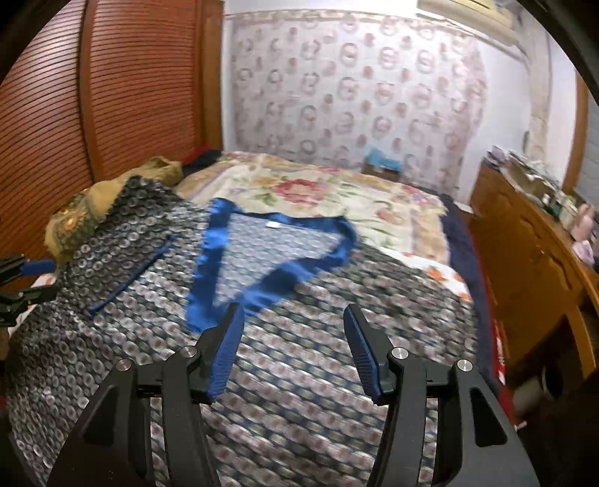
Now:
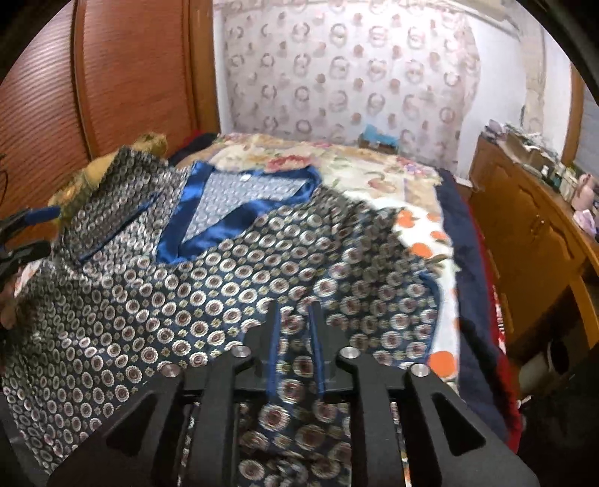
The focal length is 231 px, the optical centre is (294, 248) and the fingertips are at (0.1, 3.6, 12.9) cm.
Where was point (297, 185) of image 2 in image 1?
[330, 240]
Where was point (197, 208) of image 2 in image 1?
[223, 260]
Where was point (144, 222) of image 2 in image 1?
[163, 272]
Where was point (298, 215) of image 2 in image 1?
[341, 283]
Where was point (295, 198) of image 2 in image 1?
[332, 257]
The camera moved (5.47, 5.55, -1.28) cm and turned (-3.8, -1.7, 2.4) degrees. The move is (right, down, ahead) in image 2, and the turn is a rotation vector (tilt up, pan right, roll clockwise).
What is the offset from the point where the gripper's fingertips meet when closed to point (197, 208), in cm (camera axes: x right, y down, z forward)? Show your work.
Match in image 1: (223, 260)
Lens distortion: too large to triangulate
Estimated depth ≈ 29.4 cm
Right of the camera ≈ -13.3 cm
Down from the camera ≈ -5.5 cm
Offset = (right, down, depth) − fingertips = (-13.3, -5.5, 29.4) − (0.1, 3.6, 12.9) = (-13.4, -9.1, 16.5) cm
Between the fingers? no
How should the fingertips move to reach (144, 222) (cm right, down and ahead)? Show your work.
Match in image 1: (163, 272)
Lens distortion: too large to triangulate
Estimated depth ≈ 26.6 cm
Right of the camera ≈ -20.5 cm
Down from the camera ≈ -3.5 cm
Offset = (right, down, depth) − fingertips = (-20.5, -3.5, 26.6) − (0.1, 3.6, 12.9) = (-20.6, -7.1, 13.7) cm
Between the fingers? no
